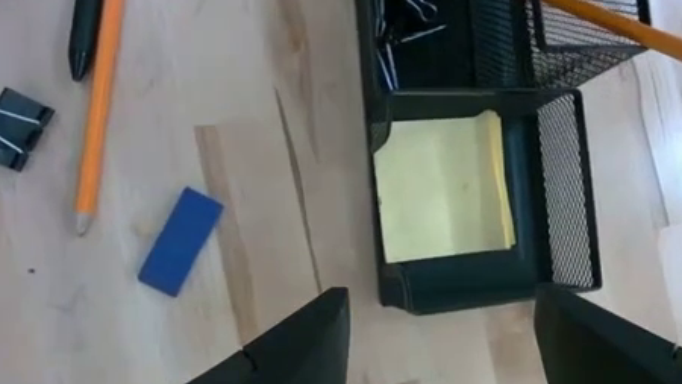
the small blue eraser estimated length: 50 millimetres
the small blue eraser span across: 20 millimetres
d(the orange pencil at column 103, row 87, the black binder clip at column 0, row 122): 44 millimetres
the black binder clip distance from lens: 217 millimetres
